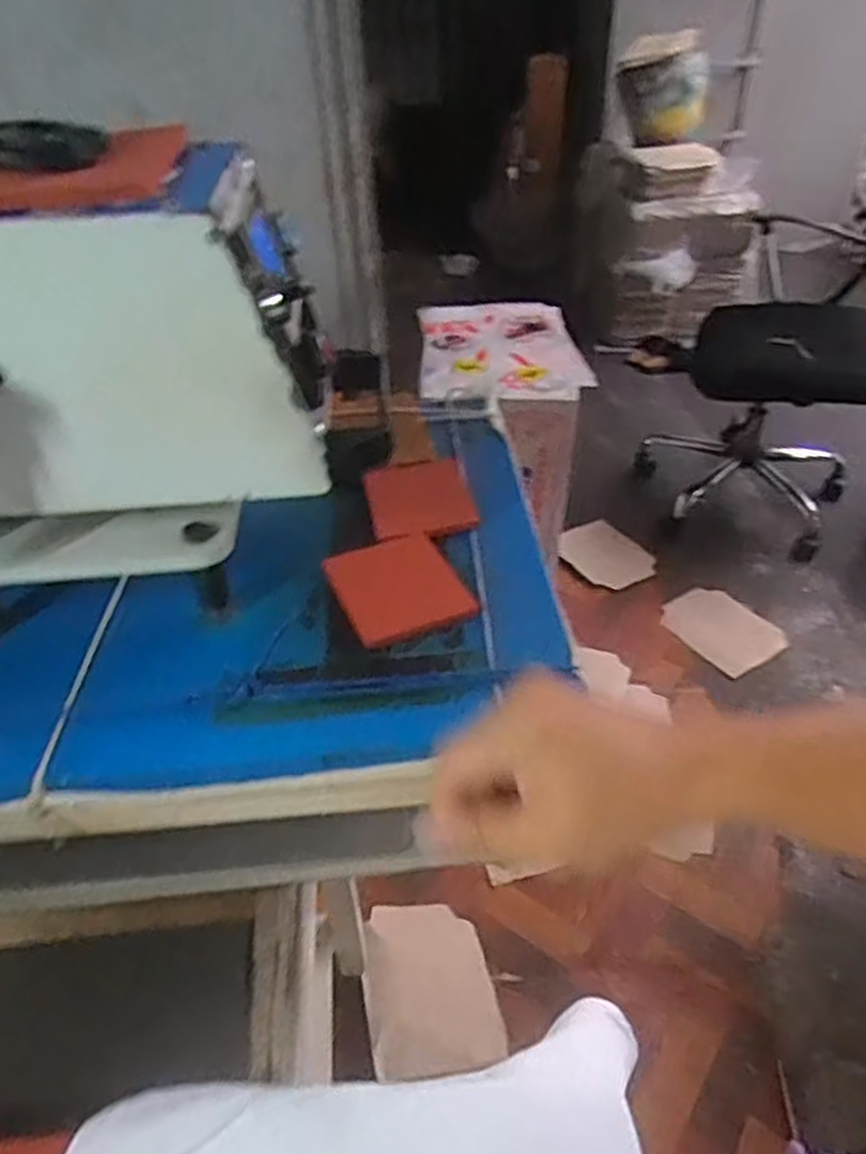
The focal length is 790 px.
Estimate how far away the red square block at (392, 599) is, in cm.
53.2
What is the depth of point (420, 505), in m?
0.606
